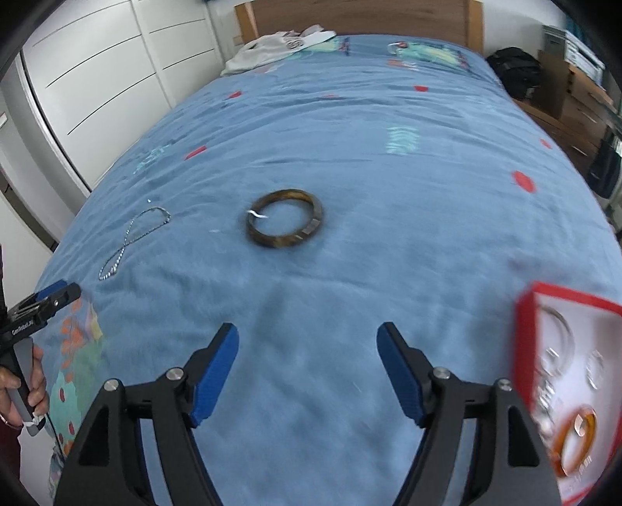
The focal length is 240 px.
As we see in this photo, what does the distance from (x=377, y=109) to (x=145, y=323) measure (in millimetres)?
488

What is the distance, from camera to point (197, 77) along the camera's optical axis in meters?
1.121

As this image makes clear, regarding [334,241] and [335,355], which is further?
[334,241]

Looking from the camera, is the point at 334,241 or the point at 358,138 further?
the point at 358,138

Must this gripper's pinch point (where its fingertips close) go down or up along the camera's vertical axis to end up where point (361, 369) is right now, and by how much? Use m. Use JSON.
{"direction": "down", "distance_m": 0.036}

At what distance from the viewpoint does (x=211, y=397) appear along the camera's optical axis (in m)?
0.076

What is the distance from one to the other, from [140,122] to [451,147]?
1.379 meters

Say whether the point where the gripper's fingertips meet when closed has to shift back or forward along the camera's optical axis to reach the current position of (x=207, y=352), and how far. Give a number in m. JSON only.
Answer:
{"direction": "back", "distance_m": 0.040}

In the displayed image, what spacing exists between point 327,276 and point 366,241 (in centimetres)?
4.9

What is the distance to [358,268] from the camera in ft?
0.631

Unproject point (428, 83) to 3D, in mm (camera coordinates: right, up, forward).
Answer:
(337, 496, 462)

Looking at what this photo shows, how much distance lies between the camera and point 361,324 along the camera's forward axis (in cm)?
16.6

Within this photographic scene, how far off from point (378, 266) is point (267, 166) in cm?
20.1

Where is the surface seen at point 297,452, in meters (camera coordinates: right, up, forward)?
(-0.006, -0.127, 0.123)

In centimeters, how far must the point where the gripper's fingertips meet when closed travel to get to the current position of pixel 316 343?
4.1

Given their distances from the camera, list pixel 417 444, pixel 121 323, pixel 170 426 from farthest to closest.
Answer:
pixel 121 323 → pixel 417 444 → pixel 170 426

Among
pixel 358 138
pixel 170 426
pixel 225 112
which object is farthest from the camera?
pixel 225 112

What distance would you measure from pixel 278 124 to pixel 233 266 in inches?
11.50

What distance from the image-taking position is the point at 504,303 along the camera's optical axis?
15.0 centimetres

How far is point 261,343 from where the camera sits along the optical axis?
0.170 metres

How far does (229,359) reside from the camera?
101 mm

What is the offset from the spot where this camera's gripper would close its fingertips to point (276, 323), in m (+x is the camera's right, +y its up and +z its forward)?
(-0.025, -0.010, 0.047)

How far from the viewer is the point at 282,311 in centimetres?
18.1

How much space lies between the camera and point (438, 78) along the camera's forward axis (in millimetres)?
508

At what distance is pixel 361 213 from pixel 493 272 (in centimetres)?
14.1

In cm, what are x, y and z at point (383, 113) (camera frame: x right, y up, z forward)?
(13.7, 26.9, 35.5)
